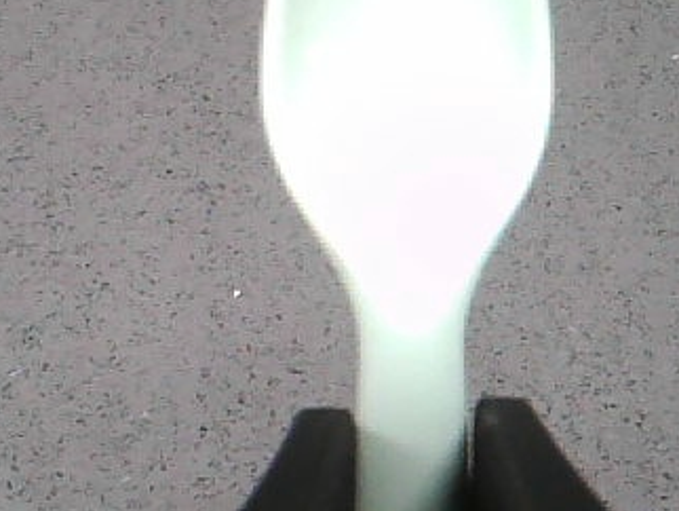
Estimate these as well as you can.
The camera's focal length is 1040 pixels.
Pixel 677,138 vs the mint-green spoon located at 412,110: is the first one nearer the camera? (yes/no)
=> no
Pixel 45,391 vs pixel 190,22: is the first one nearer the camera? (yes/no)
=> yes
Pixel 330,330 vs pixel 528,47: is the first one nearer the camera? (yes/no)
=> no
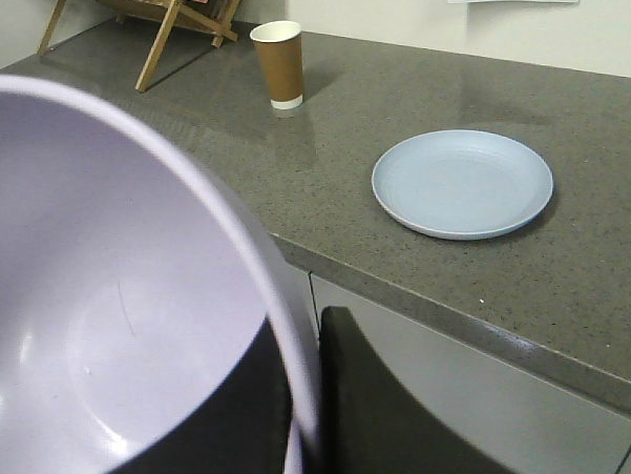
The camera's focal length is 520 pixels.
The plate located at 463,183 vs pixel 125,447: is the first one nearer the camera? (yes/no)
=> no
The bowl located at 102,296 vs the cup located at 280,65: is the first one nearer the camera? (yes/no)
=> yes
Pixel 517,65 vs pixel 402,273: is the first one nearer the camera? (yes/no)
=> no
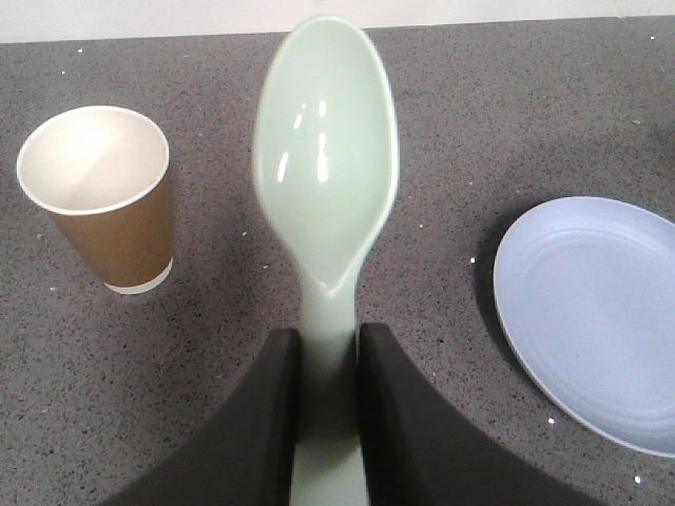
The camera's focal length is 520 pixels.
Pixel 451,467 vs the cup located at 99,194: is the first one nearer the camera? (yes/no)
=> yes
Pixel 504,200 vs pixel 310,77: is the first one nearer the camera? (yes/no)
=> no
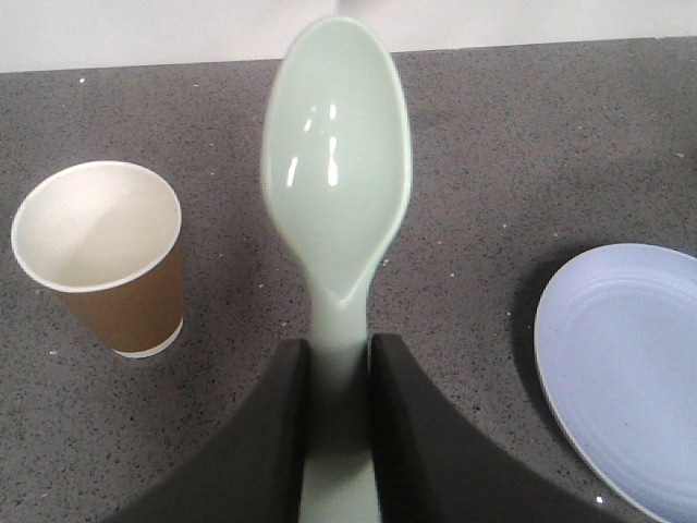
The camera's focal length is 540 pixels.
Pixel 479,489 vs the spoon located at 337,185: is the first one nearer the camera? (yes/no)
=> yes
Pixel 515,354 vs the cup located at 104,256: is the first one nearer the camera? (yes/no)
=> no
